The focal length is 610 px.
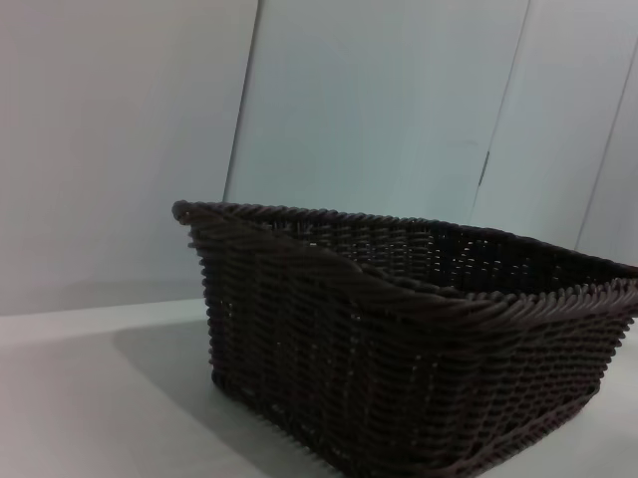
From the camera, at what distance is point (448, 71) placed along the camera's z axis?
2.009ft

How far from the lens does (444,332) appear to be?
0.258 m

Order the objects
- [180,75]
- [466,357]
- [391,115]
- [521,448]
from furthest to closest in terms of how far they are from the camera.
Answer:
[391,115] > [180,75] > [521,448] > [466,357]

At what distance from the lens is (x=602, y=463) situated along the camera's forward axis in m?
0.388

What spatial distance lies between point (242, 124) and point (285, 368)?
235mm

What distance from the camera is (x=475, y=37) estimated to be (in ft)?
2.036

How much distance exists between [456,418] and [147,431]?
6.23 inches

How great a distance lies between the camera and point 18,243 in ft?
1.374

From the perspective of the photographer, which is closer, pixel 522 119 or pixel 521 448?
pixel 521 448

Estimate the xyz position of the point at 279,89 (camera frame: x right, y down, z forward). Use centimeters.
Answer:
(-2.7, -12.5, 49.8)

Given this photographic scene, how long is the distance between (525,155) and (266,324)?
0.525 m

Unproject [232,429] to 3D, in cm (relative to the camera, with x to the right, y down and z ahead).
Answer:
(-4.4, 10.5, 33.8)

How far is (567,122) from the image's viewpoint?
0.781 meters

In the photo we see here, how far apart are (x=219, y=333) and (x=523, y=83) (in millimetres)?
502

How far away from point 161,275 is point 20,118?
0.539 feet

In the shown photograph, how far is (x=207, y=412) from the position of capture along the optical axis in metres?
0.351

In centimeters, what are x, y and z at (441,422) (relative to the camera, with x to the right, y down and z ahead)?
(5.9, 8.3, 28.0)

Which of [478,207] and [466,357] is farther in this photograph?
[478,207]

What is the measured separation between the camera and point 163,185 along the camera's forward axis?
473 mm

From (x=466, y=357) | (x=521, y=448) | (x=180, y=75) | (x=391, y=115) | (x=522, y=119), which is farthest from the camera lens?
(x=522, y=119)

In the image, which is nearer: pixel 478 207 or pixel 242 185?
pixel 242 185

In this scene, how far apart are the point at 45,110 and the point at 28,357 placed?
160 mm

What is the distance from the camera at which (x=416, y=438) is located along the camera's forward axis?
281 mm
